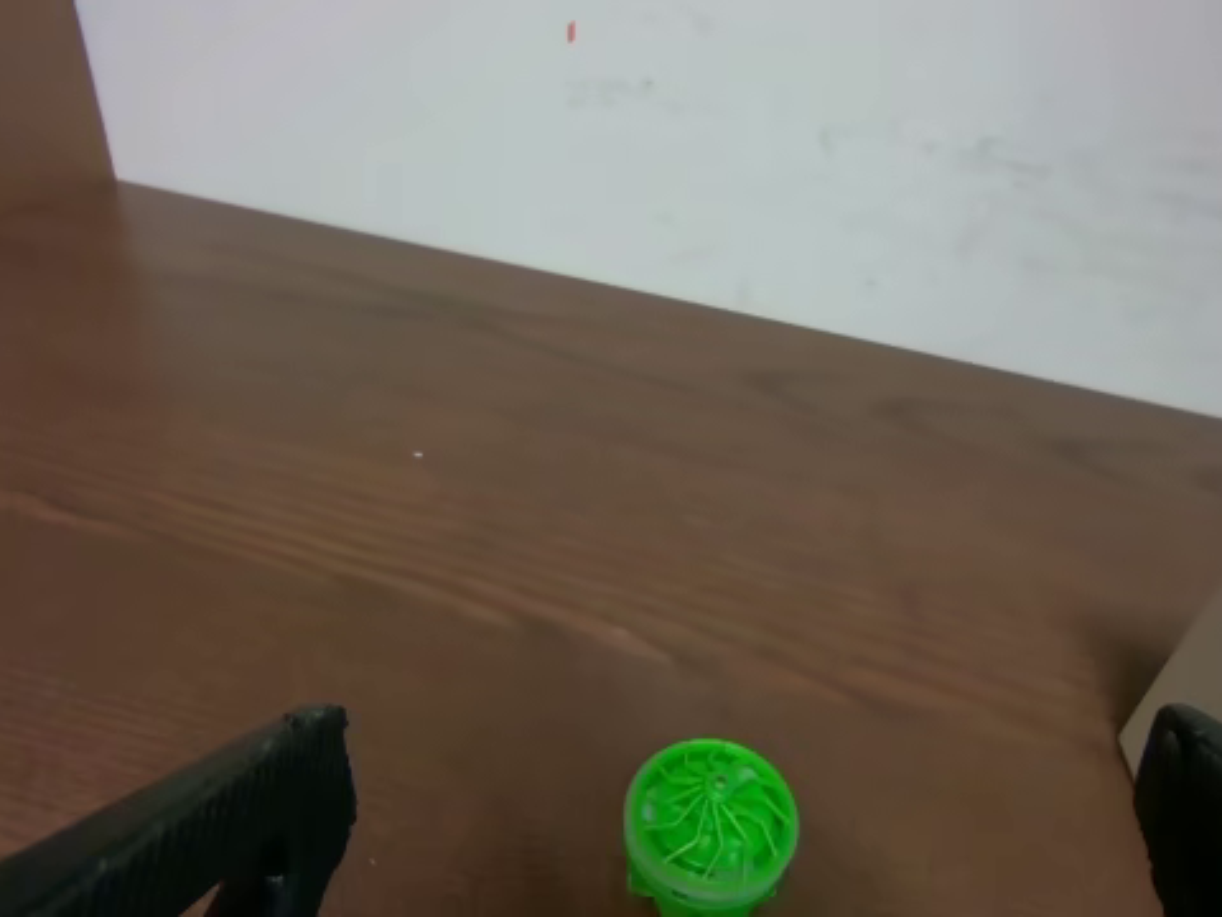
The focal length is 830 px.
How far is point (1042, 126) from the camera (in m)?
0.52
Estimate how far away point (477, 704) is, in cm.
29.0
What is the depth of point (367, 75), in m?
0.56
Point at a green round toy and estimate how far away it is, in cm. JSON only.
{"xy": [709, 798], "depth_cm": 24.5}
